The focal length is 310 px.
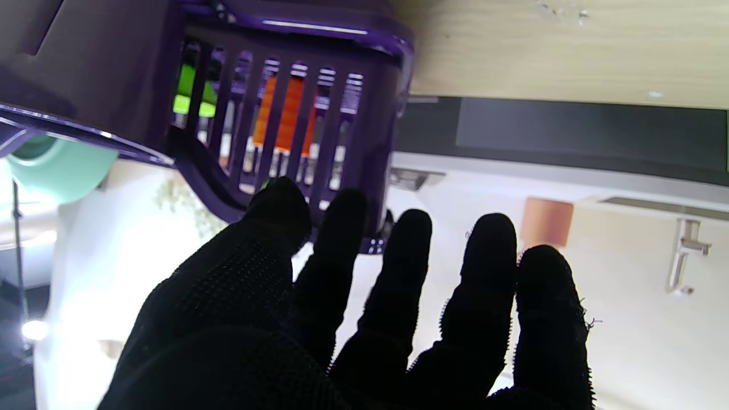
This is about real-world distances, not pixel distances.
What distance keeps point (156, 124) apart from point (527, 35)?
1.047 feet

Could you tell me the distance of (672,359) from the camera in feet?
1.450

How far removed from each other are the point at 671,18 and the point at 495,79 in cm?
19.0

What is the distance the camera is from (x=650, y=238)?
451 mm

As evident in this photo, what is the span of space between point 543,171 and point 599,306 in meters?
0.230

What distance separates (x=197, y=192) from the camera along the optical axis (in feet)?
0.714

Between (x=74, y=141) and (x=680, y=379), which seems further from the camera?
(x=680, y=379)

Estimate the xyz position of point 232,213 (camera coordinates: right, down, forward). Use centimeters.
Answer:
(-8.5, 0.2, 21.7)

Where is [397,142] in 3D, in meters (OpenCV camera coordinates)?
(0.091, -0.144, 0.655)

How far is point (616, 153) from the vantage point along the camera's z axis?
1.529ft

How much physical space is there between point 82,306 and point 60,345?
16.9cm

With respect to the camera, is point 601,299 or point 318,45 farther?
point 601,299

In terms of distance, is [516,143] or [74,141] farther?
[516,143]

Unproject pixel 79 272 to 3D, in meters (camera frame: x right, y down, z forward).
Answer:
(-0.822, 0.184, 0.922)

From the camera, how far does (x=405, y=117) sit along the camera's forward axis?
0.643m

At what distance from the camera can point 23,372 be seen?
2769 millimetres

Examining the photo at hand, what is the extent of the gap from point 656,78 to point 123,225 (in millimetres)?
1126

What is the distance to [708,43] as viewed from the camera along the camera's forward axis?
24.9 centimetres

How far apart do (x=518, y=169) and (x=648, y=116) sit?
0.182 m

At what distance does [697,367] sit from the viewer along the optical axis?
0.427 metres

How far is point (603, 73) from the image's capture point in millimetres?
336
